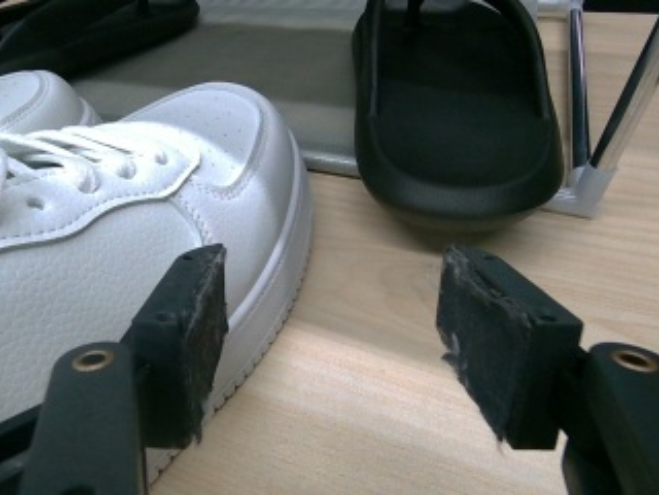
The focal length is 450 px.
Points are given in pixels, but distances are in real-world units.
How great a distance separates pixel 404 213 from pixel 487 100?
0.319ft

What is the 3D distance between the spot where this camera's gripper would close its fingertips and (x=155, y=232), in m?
0.052

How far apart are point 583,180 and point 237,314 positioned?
0.540ft

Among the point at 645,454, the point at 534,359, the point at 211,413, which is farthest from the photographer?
the point at 211,413

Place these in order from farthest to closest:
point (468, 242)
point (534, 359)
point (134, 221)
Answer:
point (468, 242)
point (134, 221)
point (534, 359)

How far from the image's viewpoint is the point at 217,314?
0.090 meters

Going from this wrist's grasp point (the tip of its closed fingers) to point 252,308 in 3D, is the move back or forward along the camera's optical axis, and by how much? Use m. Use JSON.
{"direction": "forward", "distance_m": 0.041}

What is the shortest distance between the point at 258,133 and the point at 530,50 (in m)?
0.147

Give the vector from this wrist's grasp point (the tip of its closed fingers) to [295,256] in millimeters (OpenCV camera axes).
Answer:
(-14, -3, 71)

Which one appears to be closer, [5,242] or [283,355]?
[5,242]

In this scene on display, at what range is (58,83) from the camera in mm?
242

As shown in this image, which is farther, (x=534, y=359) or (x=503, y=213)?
(x=503, y=213)

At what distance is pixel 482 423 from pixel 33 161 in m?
0.163

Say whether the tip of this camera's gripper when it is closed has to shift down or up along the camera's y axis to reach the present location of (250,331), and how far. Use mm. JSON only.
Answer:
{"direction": "down", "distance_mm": 23}

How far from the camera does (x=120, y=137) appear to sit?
150 mm

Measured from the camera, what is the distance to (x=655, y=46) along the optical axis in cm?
16.3

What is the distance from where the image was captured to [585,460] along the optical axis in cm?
6.8

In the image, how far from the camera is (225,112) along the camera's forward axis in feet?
0.622

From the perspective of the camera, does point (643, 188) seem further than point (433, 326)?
Yes

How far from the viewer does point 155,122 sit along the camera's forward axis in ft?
0.571

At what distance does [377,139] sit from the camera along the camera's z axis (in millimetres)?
204

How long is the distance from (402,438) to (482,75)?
0.688 feet

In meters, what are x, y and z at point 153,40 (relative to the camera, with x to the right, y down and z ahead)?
(-0.158, -0.186, 0.387)

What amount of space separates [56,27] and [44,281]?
31.7 centimetres

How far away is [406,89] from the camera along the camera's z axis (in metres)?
0.247

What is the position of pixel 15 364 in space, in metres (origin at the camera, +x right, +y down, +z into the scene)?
(-0.064, 0.024, 0.085)

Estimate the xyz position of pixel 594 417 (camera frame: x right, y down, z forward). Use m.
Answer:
(0.036, 0.023, 0.064)
